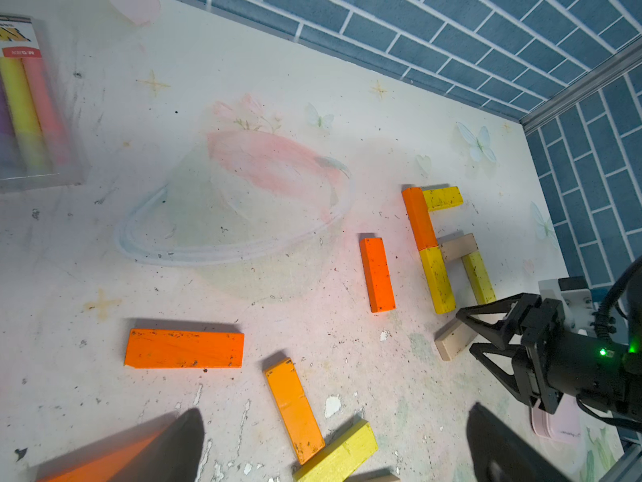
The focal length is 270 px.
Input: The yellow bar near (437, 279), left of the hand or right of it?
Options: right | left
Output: right
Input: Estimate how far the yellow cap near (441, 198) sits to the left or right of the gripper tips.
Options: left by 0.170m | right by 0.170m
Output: right by 0.170m
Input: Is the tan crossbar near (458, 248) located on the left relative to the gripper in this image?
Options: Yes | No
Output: No
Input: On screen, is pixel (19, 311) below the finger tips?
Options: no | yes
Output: no
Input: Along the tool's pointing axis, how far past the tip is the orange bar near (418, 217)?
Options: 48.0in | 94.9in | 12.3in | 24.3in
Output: 12.3in
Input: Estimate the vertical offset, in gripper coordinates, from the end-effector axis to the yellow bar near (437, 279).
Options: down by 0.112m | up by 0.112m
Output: down by 0.112m
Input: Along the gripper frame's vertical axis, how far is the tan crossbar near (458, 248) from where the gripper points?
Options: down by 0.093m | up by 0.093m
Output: down by 0.093m
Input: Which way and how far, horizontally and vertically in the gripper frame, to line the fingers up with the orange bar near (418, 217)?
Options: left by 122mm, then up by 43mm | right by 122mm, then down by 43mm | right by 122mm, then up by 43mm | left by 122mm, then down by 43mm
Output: right by 122mm, then down by 43mm
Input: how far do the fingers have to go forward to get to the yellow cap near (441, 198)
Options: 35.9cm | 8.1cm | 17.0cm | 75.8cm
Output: 35.9cm
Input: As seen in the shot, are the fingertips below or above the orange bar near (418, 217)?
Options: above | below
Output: below
